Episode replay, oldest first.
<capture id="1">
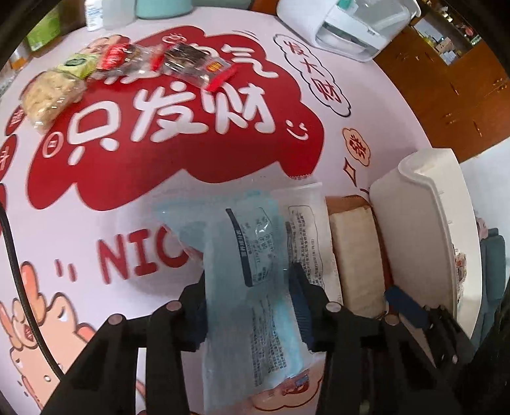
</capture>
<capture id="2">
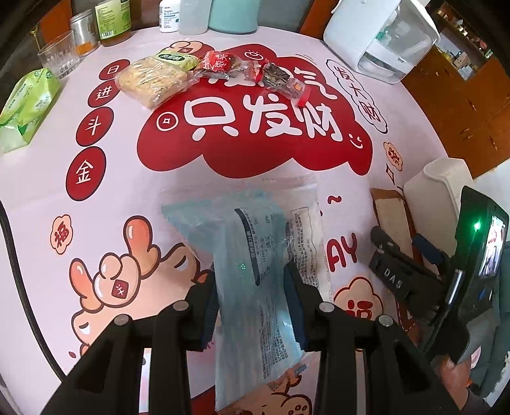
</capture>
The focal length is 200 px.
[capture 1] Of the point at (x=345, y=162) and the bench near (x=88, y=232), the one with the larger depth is the point at (x=345, y=162).
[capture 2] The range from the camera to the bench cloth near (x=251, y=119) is 22.2 cm.
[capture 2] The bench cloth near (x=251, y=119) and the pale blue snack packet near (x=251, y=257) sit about 17.1 cm from each other.
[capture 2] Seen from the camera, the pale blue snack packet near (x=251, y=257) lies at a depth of 11.4 cm.
